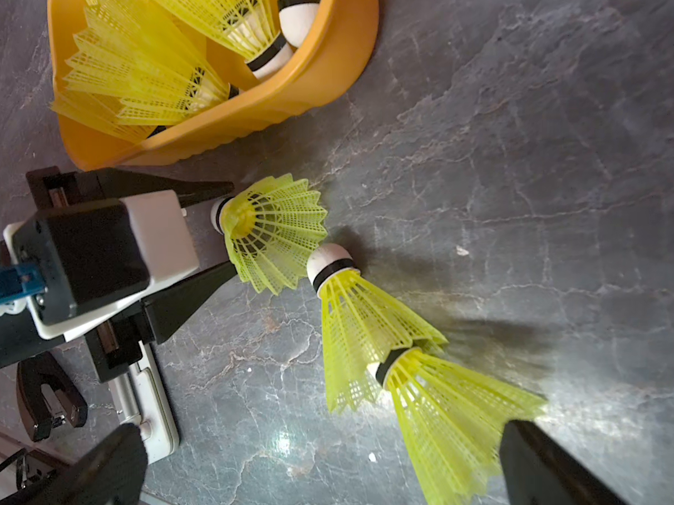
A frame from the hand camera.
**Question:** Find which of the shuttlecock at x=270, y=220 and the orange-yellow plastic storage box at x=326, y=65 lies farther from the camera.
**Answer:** shuttlecock

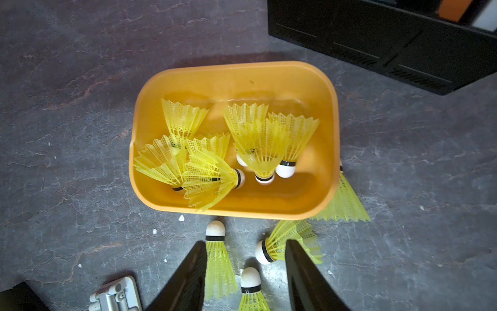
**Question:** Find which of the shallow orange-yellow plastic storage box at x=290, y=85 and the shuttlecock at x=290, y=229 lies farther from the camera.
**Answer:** shallow orange-yellow plastic storage box

